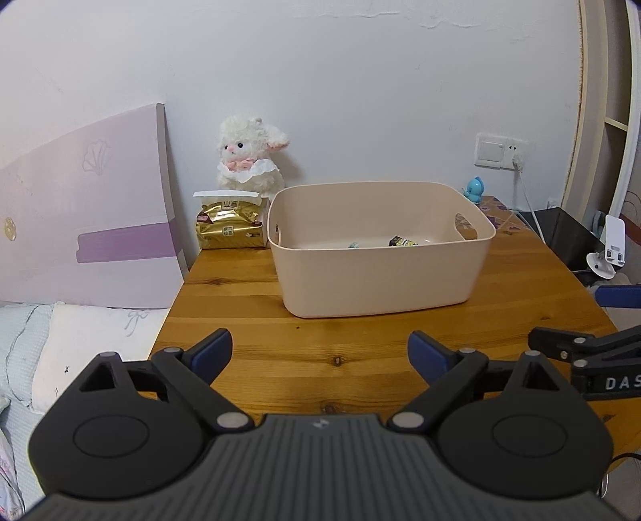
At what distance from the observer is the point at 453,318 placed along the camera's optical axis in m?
0.387

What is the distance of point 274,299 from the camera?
0.441m

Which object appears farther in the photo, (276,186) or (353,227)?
(276,186)

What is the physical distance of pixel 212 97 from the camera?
59.9 cm

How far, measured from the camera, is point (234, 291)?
0.457 metres

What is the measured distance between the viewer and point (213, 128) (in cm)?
64.3

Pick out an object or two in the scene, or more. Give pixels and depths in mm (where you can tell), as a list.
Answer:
- bed [60, 341]
- wooden table [320, 341]: 371 mm
- white plush lamb [248, 160]: 584 mm
- small dark printed box [402, 241]
- gold tissue pack [229, 224]: 539 mm
- beige plastic bin [381, 276]: 343 mm

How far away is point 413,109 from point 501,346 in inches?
22.15

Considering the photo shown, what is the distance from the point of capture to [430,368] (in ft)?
0.378

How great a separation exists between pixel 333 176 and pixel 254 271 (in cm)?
35.6

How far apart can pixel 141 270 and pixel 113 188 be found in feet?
0.779

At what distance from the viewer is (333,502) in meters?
0.038

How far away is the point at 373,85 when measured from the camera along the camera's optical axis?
1.965 ft

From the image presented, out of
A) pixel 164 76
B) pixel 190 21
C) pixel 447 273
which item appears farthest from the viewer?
pixel 164 76

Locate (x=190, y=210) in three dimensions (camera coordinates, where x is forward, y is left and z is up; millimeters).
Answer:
(758, 360, 143)

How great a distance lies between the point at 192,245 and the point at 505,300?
0.775m

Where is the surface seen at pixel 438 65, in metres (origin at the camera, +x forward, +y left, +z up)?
(0.563, -0.279, 0.471)

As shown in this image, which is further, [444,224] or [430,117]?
[430,117]
